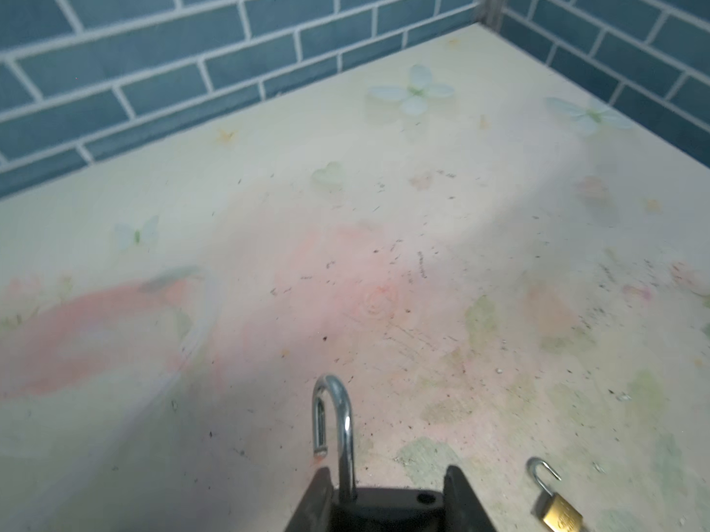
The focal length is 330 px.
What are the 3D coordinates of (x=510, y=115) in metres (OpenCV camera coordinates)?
(0.209, -0.185, 0.430)

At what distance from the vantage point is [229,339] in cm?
27.5

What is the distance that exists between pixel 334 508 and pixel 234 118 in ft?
1.44

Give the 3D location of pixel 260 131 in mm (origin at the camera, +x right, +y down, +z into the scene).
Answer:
(-109, -147, 417)

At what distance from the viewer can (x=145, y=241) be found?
33.3cm

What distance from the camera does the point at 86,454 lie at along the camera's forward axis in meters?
0.23

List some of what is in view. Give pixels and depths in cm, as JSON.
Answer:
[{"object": "dark padlock", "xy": [381, 504], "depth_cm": 8.0}]

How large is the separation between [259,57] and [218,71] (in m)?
0.05

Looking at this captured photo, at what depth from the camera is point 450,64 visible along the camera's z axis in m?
0.49

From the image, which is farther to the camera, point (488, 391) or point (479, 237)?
point (479, 237)

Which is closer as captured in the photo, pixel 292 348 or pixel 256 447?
pixel 256 447

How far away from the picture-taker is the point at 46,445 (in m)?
0.24

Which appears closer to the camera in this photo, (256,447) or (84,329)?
(256,447)

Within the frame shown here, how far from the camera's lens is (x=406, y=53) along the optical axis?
0.51 m

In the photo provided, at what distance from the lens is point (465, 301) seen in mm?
285

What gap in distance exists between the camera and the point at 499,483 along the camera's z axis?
0.21 meters

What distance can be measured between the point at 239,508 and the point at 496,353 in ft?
0.70

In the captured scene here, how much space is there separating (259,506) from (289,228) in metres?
0.22
